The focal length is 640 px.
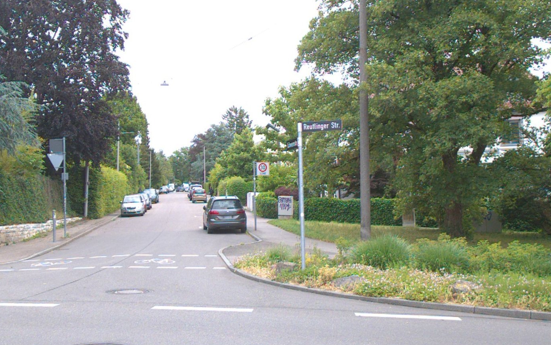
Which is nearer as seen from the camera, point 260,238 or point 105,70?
point 260,238

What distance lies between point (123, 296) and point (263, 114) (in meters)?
39.9

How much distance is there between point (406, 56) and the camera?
2170cm

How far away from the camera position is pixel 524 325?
28.6ft

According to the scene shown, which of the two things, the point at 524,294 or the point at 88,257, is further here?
the point at 88,257

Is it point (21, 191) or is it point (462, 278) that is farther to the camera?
point (21, 191)

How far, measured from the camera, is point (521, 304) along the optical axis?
32.0 ft

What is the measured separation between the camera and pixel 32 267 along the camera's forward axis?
56.5 ft

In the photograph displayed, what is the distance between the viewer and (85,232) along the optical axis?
31.7 meters

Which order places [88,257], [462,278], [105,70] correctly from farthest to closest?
1. [105,70]
2. [88,257]
3. [462,278]

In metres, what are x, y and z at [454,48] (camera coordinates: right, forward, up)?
(5.94, 21.75, 3.92)

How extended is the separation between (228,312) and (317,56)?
18650 mm

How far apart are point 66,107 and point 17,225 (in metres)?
11.1

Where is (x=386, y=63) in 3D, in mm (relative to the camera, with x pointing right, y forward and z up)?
(4217, 24931, 3951)

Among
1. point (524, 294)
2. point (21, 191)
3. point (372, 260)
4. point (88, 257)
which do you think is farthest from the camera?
point (21, 191)

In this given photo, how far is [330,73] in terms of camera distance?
3110 centimetres

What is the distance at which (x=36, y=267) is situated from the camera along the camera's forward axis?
17.2 metres

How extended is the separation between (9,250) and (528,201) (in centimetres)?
2221

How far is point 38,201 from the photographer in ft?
108

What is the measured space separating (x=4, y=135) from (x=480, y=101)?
17.9 metres

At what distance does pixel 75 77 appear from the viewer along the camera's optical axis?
3953cm

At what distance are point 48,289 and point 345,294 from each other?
5.46 meters

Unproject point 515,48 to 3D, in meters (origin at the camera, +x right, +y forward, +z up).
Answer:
(7.52, 20.57, 3.70)
